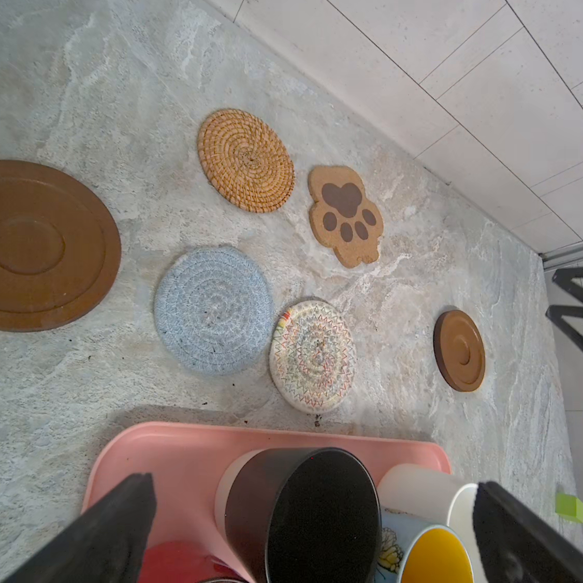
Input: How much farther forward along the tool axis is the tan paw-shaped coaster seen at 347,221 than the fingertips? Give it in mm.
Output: That'd be 354 millimetres.
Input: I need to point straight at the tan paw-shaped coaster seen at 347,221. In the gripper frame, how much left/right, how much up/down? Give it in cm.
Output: Aligning the claw with the tan paw-shaped coaster seen at 347,221 in gripper coordinates takes 4.4 centimetres right and 3.1 centimetres down.
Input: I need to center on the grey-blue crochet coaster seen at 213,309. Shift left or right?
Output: From what I can see, left.
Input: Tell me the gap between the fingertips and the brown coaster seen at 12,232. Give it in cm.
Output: Around 26.2 centimetres to the brown coaster seen at 12,232.
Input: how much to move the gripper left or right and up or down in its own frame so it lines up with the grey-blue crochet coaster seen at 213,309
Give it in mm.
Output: Aligning the claw with the grey-blue crochet coaster seen at 213,309 in gripper coordinates takes 85 millimetres left and 59 millimetres down.
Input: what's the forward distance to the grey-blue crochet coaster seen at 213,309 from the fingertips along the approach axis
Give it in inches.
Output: I'd say 7.9 inches.
